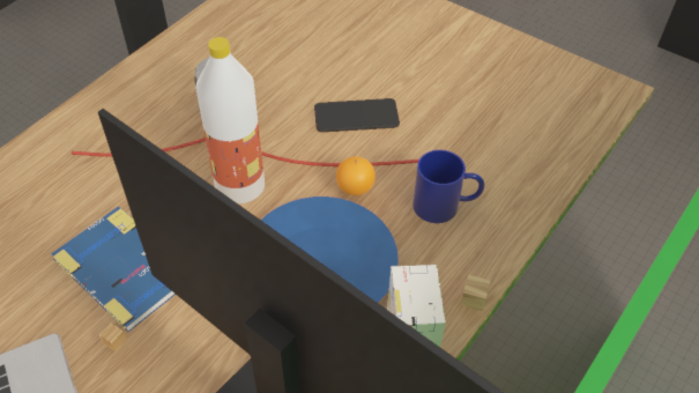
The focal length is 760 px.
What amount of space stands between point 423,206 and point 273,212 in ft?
0.82

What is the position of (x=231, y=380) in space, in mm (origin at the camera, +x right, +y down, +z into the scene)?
(-169, 265, 1089)

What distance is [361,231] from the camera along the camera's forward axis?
4.149 ft

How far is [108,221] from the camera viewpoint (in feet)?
4.14

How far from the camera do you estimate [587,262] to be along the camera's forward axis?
7.022 feet

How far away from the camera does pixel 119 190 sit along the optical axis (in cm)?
132.7

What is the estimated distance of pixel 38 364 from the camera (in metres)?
1.10

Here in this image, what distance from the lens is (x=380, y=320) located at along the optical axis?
0.67 m

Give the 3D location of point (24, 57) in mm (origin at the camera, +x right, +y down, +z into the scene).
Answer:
(-1148, -492, 2671)

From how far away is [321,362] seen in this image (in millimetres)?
833

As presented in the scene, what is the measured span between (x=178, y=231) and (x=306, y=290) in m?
0.22

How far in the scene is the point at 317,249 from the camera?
1247mm

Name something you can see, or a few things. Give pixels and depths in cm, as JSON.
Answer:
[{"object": "mug", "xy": [441, 197], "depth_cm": 123.7}, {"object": "monitor", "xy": [303, 346], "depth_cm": 84.0}, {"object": "block", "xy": [112, 336], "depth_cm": 111.3}, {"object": "book", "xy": [114, 268], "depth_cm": 120.3}]
